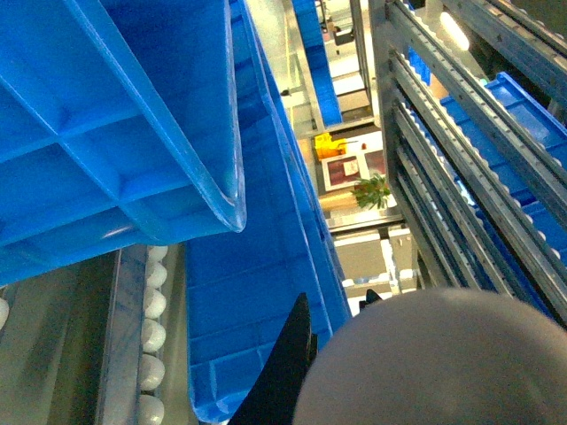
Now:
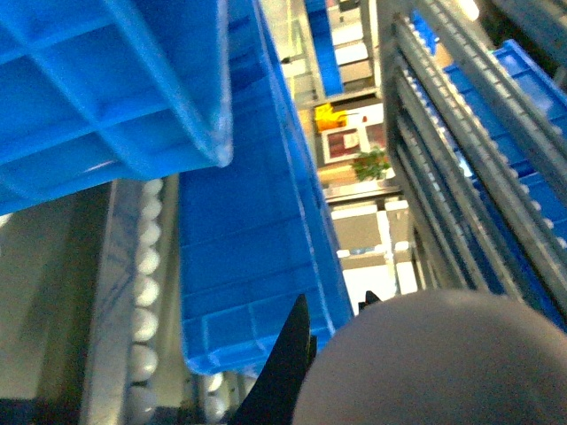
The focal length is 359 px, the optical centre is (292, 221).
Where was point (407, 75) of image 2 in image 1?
[405, 107]
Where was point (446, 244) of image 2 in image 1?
[452, 273]
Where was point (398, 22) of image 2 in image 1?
[394, 58]
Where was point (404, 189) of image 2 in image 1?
[406, 218]
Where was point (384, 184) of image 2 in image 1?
[386, 213]
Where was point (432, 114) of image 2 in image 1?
[431, 145]
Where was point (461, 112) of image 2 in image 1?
[460, 144]
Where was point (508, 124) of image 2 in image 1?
[508, 154]
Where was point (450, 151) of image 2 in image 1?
[451, 181]
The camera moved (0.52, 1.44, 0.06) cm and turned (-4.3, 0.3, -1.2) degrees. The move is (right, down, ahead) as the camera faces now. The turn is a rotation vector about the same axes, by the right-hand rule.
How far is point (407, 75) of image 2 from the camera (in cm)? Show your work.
Same point in image 1: (405, 107)
Lens distortion: small
Corrected for the turn = (405, 107) rotated by (4.3, -0.3, 1.2) degrees = (409, 79)
Shift in y = 79 - 75 = 4 px, too small to triangulate
Depth ~ 101.5 cm
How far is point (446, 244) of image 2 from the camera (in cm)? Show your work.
Same point in image 1: (452, 273)
Lens distortion: small
Corrected for the turn = (452, 273) rotated by (4.3, -0.3, 1.2) degrees = (448, 249)
Shift in y = 249 - 244 = 5 px, too small to triangulate
Depth ~ 103.2 cm
